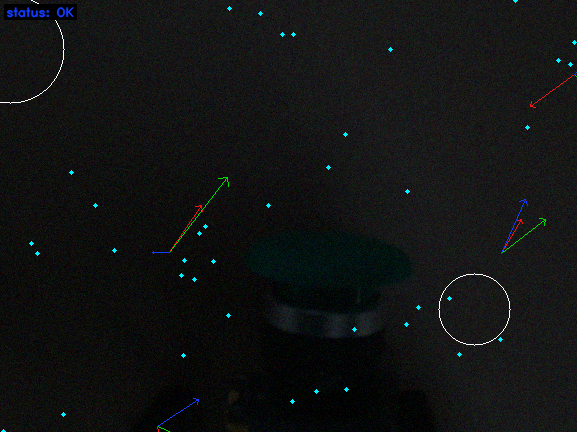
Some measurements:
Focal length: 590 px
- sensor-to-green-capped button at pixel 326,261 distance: 0.128 m
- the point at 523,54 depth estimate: 0.150 m
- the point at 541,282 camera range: 0.156 m
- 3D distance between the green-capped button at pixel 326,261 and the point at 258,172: 0.035 m
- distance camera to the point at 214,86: 0.149 m
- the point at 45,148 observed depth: 0.149 m
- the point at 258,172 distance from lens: 0.151 m
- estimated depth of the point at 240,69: 0.149 m
